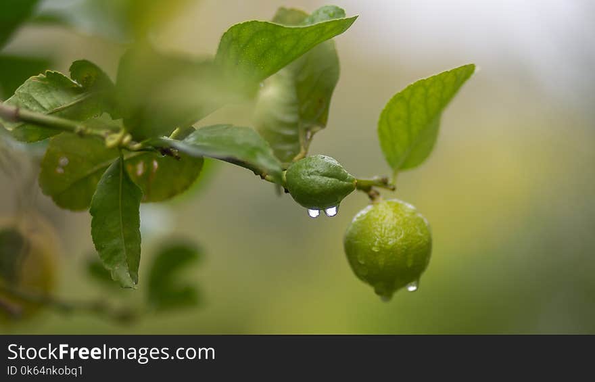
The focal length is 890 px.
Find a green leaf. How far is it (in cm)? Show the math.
Location: (93, 160)
Edges: (42, 168), (199, 174)
Apparent span = sqrt((199 - 42)**2 + (174 - 168)**2) = 157 px
Actual span ~ 6.7 cm
Distance = focal length * actual span / apparent span = 890 * 6.7 / 157 = 38.0 cm
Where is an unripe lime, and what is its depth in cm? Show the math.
Location: (389, 246)
Edges: (387, 200), (391, 297)
Apparent span = sqrt((391 - 387)**2 + (297 - 200)**2) = 97 px
Actual span ~ 4.1 cm
Distance = focal length * actual span / apparent span = 890 * 4.1 / 97 = 37.6 cm
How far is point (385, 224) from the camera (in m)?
0.376
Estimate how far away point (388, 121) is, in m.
0.394
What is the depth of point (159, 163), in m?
0.376
